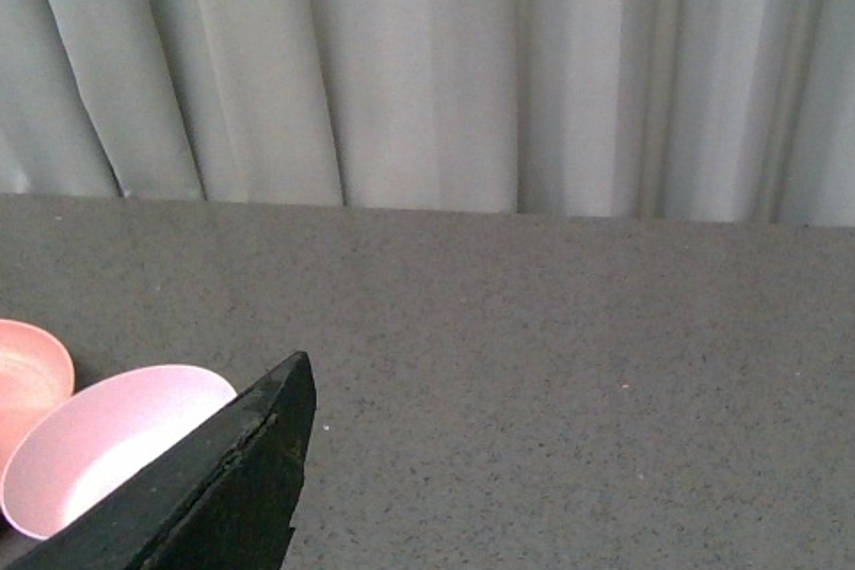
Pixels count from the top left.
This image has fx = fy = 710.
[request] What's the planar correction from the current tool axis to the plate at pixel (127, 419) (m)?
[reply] left by 0.26, down by 0.26
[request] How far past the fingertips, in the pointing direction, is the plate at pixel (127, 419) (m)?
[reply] 0.23
